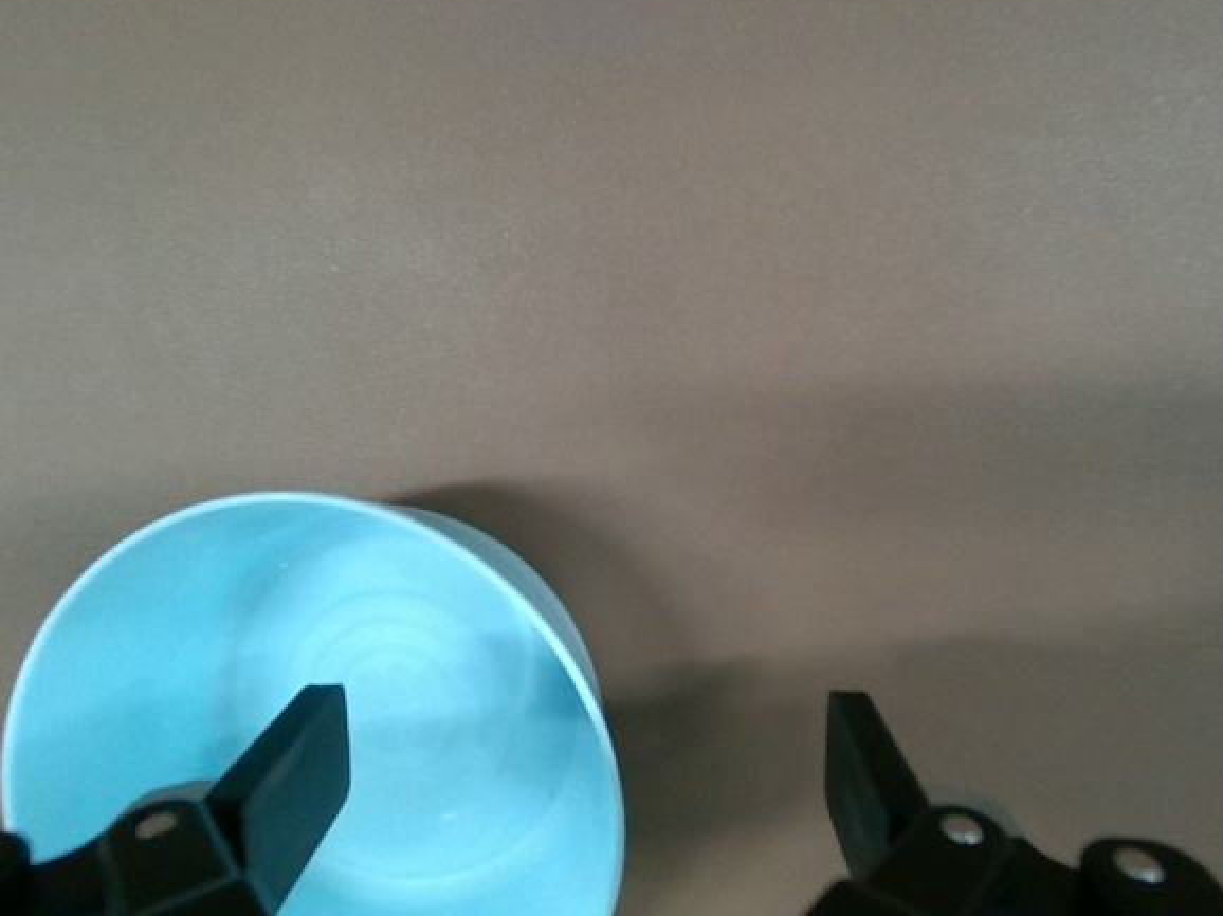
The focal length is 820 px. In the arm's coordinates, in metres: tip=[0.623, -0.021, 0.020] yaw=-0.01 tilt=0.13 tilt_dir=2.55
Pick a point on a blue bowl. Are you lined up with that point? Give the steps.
Blue bowl: pixel (392, 705)
Where the gripper would land: (611, 668)
Offset right in the picture ~ -0.051 m
Offset up in the picture ~ -0.009 m
Picture right, in the arm's axes = (cos(yaw), sin(yaw)) = (cos(-0.01), sin(-0.01)) = (1.000, -0.010)
Picture up, in the arm's axes = (-sin(yaw), cos(yaw)) = (0.010, 1.000)
Move = offset right * picture right + offset up * picture up = -0.051 * (1.000, -0.010) + (-0.009) * (0.010, 1.000) = (-0.051, -0.008) m
New position = tip + move = (0.623, -0.021) + (-0.051, -0.008) = (0.572, -0.029) m
Length of the move = sqrt((-0.051)**2 + (-0.008)**2) = 0.052 m
Lined up (within 0.02 m)? 0.052 >= 0.02, so no
